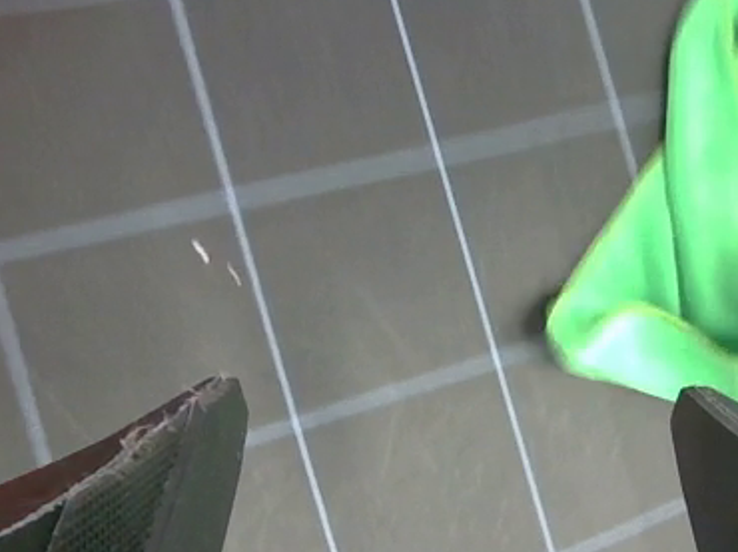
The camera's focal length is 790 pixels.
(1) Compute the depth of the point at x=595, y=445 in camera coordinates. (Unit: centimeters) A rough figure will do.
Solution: 40 cm
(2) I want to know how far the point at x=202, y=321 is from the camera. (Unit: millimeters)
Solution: 368 mm
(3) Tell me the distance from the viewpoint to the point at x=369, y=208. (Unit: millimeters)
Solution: 390 mm
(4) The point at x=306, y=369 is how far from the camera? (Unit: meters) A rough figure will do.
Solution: 0.37 m
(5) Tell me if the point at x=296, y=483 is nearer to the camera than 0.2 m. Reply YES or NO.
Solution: NO
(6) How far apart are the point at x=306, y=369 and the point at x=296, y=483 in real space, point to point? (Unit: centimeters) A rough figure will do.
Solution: 5 cm
